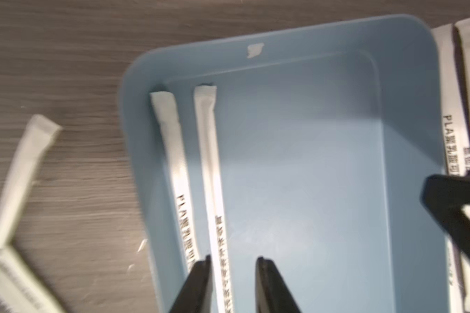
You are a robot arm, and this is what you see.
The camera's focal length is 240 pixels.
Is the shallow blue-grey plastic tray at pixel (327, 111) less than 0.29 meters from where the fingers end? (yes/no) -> Yes.
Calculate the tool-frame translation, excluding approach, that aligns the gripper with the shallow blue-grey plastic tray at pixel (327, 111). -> 0.072 meters to the right / 0.031 meters up.
